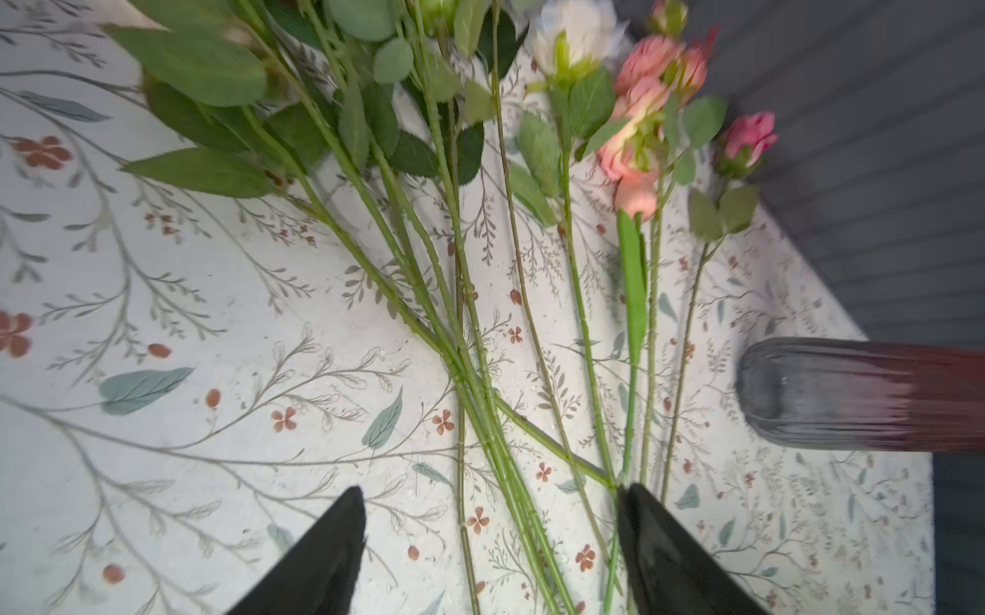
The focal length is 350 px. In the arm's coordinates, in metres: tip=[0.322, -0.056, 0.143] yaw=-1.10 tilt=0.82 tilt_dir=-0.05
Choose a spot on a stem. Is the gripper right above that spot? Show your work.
Stem: pixel (703, 261)
Where the gripper would land: (389, 447)
Error right in the image ≈ 0.300 m
Error up in the image ≈ 0.148 m
Image right, in the arm's axes = (cos(yaw), sin(yaw)) = (cos(-1.10), sin(-1.10)) = (0.454, -0.891)
Image up, in the arm's axes = (-sin(yaw), cos(yaw)) = (0.891, 0.454)
Move = error right × image right + error up × image up = 0.300 × (0.454, -0.891) + 0.148 × (0.891, 0.454) = (0.268, -0.200) m
Target = tip + move = (0.322, -0.056) + (0.268, -0.200) = (0.590, -0.256) m
Distance to move = √(0.268² + (-0.200)²) = 0.334 m
Lined up (within 0.02 m)? 0.334 ≥ 0.02, so no
